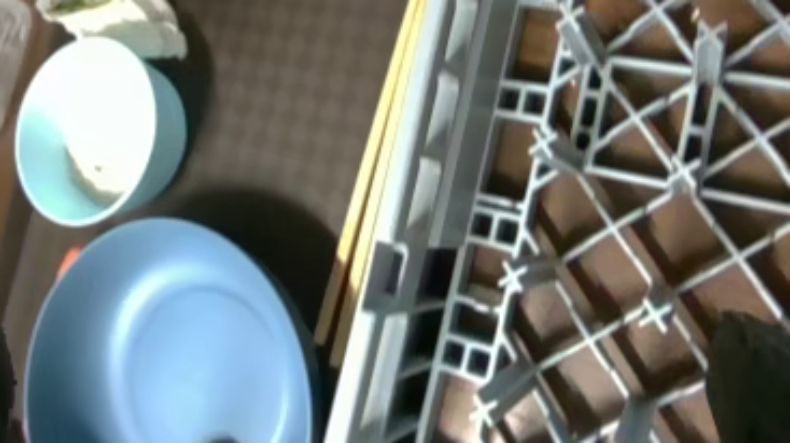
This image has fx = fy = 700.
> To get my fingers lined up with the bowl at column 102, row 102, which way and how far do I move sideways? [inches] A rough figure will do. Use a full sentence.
The arm's lateral step to align the jaws with the bowl at column 102, row 102 is 7 in to the left.
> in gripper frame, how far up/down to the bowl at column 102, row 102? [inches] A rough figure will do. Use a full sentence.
The up/down move of the end effector in its own frame that lines it up with the bowl at column 102, row 102 is 4 in down.
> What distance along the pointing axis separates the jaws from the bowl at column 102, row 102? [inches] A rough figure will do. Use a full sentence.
The approach depth from the fingertips to the bowl at column 102, row 102 is about 14 in.
